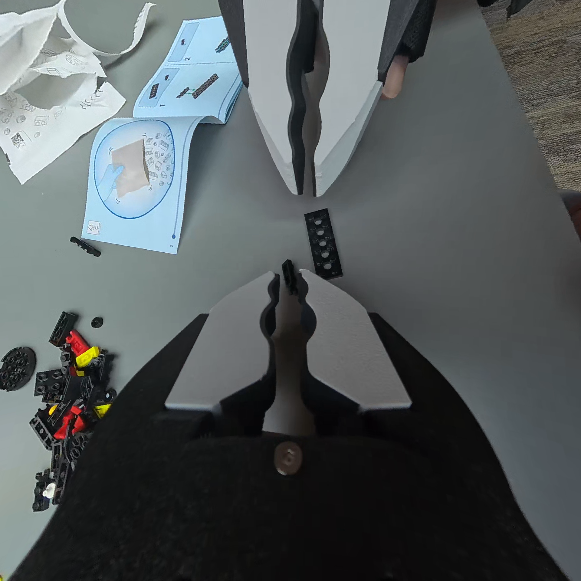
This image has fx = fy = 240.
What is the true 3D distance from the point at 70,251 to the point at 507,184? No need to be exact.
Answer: Straight line: 33 cm.
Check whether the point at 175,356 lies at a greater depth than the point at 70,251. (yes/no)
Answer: no
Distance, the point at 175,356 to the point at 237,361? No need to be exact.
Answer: I'd say 2 cm.
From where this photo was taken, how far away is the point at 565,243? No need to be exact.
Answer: It's roughly 13 cm from the lens.
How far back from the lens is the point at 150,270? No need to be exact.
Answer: The camera is 19 cm from the point at 150,270.
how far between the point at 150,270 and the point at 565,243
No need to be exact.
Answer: Straight line: 26 cm.
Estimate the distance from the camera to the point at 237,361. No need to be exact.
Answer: Estimated at 7 cm.
